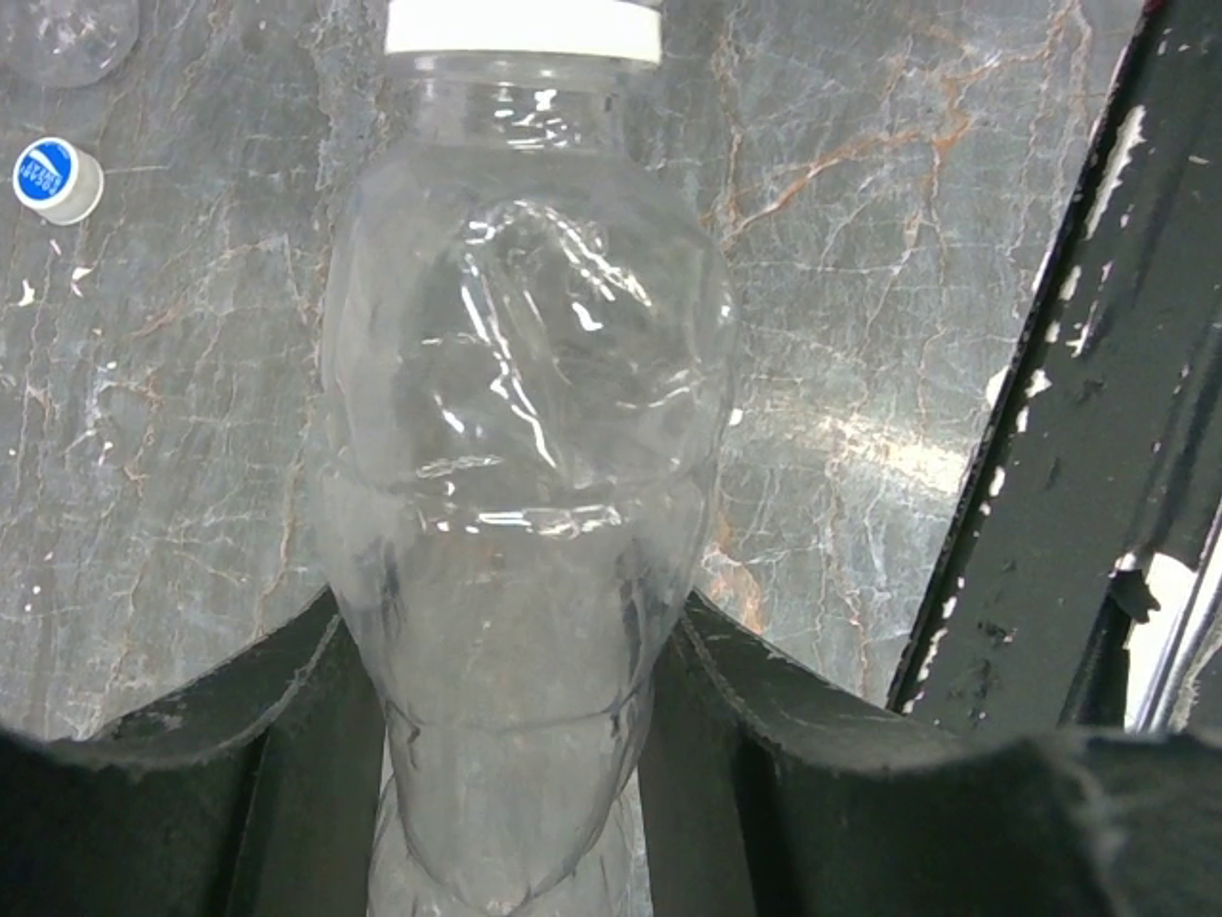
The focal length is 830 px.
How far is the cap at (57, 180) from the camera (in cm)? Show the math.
Real span ≈ 2.9 cm
Endpoints: (38, 211), (78, 149)
Span in the image = sqrt((78 - 38)^2 + (211 - 149)^2) = 74 px
Depth = focal length * real span / span in the image = 830 * 2.9 / 74 = 32.5 cm
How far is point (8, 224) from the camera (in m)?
0.336
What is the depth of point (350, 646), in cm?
10.3
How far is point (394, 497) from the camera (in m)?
0.083
